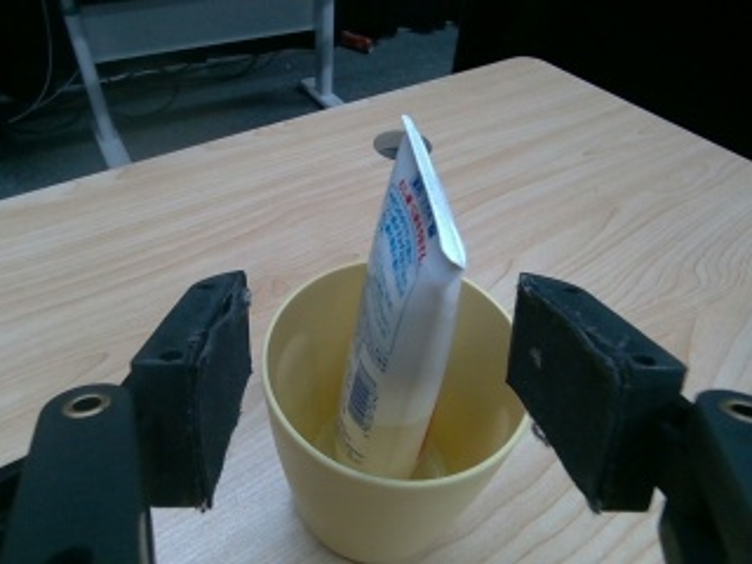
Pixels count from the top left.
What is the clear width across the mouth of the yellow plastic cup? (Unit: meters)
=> 0.08 metres
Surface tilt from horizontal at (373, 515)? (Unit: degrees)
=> 86 deg
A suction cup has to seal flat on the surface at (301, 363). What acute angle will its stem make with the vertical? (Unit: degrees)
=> 84 deg
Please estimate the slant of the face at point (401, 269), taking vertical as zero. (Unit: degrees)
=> 21 deg
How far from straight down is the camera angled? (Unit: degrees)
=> 44 deg
